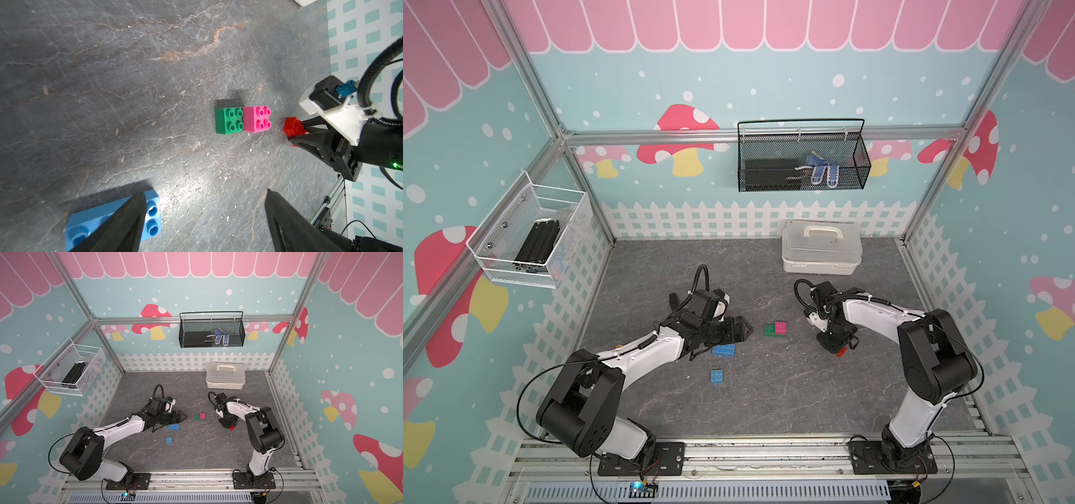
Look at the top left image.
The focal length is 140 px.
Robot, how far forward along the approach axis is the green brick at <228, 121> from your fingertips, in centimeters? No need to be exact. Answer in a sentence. The gripper's remaining advance to be level with the green brick at <228, 121> is 10 centimeters.
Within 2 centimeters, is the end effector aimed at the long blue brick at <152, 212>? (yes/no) No.
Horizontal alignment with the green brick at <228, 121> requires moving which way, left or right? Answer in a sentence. The side of the gripper that the green brick at <228, 121> is on is the right.
